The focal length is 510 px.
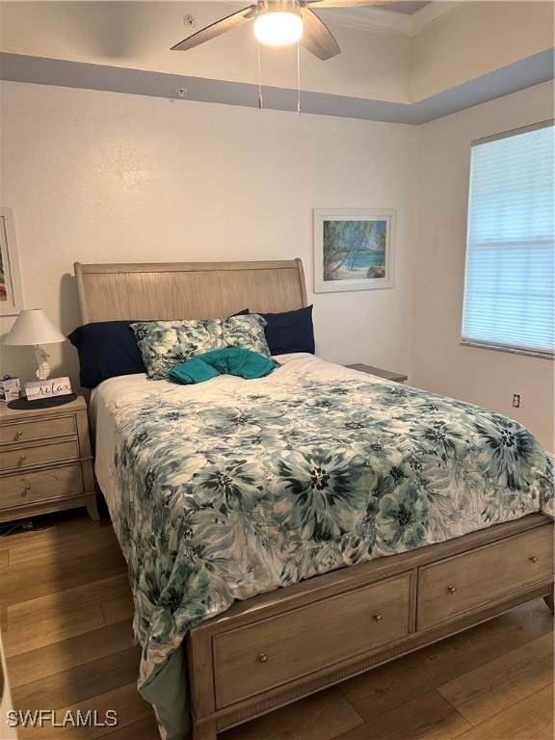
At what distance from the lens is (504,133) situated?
3516 millimetres

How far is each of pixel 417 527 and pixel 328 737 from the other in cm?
70

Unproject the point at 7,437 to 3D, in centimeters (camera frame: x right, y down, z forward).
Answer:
(-141, 35, 266)

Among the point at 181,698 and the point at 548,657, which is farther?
the point at 548,657

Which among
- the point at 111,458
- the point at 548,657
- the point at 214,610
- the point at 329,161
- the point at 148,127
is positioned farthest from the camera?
the point at 329,161

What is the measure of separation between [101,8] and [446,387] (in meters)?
3.52

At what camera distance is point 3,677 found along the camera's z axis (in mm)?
1119

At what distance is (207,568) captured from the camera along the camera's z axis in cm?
143

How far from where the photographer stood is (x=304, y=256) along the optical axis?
13.0ft

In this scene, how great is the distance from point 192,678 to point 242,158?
3202mm

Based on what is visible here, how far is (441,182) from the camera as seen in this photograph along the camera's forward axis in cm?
412

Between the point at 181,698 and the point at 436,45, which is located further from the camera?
the point at 436,45

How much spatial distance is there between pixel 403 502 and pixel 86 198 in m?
2.67

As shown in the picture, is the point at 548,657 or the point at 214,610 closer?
the point at 214,610

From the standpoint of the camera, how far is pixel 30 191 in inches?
120

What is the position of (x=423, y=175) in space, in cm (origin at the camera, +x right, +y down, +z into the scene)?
(123, -163, 429)

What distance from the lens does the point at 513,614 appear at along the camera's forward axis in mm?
2098

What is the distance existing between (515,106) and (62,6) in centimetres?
282

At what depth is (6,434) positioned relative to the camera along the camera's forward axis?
2.66 meters

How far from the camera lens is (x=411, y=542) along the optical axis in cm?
174

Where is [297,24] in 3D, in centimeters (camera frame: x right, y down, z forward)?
(8, -132, 195)

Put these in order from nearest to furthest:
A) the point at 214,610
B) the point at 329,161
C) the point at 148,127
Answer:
the point at 214,610
the point at 148,127
the point at 329,161

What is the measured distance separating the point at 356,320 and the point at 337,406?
2.13m
